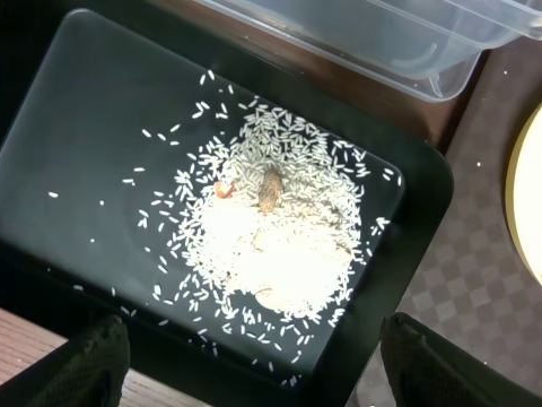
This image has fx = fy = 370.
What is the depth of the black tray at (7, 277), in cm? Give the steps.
True size ≈ 17.4 cm
Opposite edges: (125, 305), (246, 54)
Apparent size = √((246 - 125)² + (305 - 54)²) = 279 px
Depth = focal length × true size / apparent size = 370 × 17.4 / 279 = 23.1 cm
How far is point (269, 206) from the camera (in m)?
0.24
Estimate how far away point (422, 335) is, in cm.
7.4
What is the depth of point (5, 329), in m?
0.24
